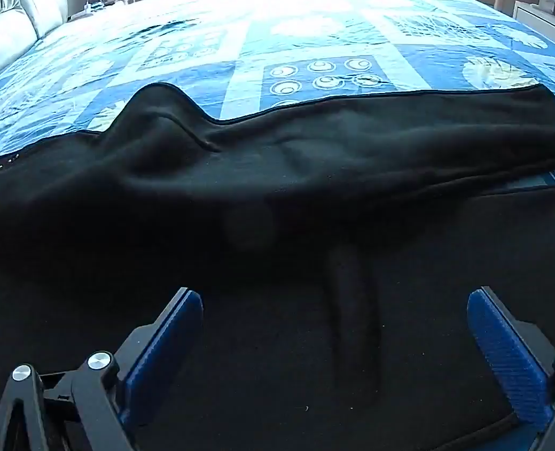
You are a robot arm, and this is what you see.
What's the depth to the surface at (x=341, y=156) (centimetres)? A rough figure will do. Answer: The camera is 21 centimetres from the surface at (x=341, y=156).
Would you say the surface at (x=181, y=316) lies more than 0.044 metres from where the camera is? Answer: Yes
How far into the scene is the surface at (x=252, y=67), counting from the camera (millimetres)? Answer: It's about 383 millimetres away.
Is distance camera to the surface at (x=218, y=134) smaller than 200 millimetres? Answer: No
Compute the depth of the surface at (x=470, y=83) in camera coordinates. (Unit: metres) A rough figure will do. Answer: Maybe 0.30 metres.
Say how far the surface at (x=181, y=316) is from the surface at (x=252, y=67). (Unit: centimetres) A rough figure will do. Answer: approx 36 centimetres
